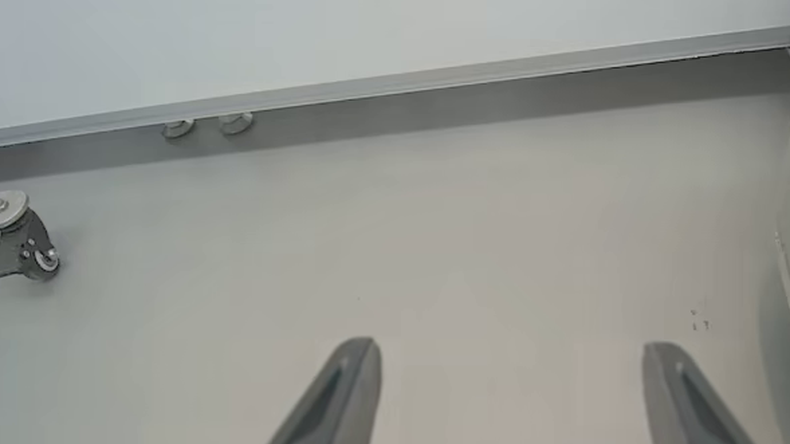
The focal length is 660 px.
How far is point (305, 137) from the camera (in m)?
0.703
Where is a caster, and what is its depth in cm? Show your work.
Position in the image: (24, 255)
Opposite edges: (25, 276), (29, 207)
Size in pixels = √((29 - 25)² + (276 - 207)²) = 69 px
Physical size ≈ 6.4 cm
Distance from the camera = focal length × physical size / size in pixels = 660 × 6.4 / 69 = 61.2 cm
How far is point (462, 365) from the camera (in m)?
0.501
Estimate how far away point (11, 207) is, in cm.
59.4
